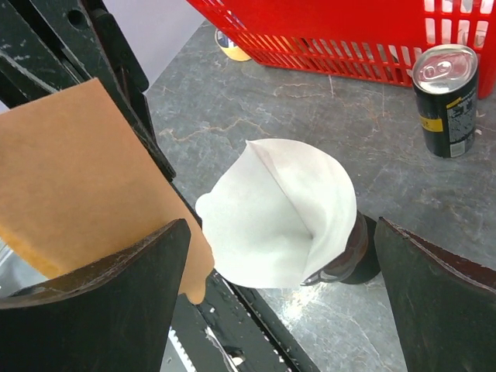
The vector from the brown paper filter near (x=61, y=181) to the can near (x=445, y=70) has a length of 0.312 m.
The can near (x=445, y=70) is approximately 0.056 m in width.
